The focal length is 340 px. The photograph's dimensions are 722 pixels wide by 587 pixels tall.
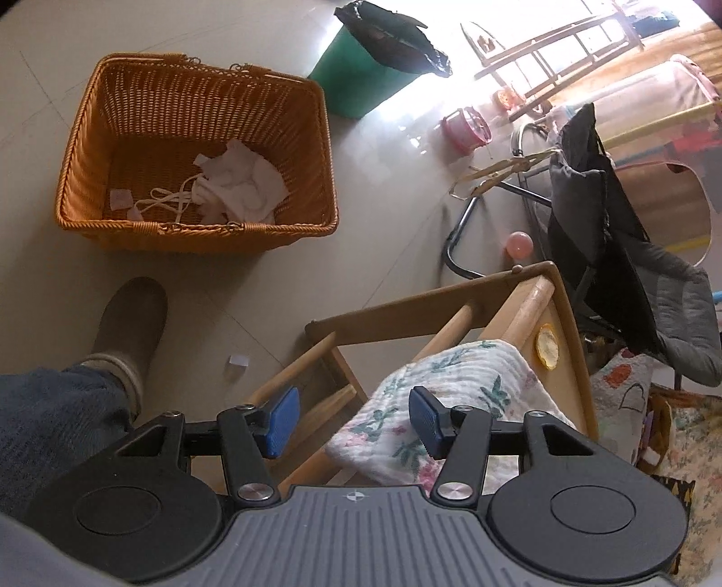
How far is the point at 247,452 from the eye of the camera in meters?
0.07

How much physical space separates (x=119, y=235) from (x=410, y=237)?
0.65m

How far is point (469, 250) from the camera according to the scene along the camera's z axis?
3.113 feet

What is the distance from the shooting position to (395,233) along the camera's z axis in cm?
78.5

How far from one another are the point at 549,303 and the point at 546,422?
195mm

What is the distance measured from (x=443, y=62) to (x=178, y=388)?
84.7cm

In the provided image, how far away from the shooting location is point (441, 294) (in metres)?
0.35

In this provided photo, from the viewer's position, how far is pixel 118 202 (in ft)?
1.43

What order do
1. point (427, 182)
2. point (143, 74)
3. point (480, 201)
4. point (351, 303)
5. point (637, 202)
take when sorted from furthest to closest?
point (637, 202) → point (480, 201) → point (427, 182) → point (351, 303) → point (143, 74)

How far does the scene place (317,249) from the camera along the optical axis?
652 mm

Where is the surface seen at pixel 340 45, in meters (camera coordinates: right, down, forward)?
(-0.038, -0.585, 0.574)

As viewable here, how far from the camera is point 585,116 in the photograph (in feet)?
2.22

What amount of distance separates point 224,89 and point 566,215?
703mm

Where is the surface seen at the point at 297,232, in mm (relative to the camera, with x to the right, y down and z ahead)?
(-80, -104, 433)

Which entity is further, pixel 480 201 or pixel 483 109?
pixel 483 109

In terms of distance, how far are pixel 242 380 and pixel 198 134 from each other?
17.97 inches

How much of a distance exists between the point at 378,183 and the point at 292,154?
0.29m

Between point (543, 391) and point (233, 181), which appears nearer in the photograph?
point (543, 391)

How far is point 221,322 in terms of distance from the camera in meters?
0.52

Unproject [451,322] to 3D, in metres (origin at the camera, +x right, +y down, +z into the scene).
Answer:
(0.084, 0.009, 0.296)

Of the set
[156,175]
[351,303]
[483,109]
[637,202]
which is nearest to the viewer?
[156,175]

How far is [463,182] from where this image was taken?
3.127 ft

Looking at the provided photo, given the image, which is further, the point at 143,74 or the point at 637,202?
the point at 637,202
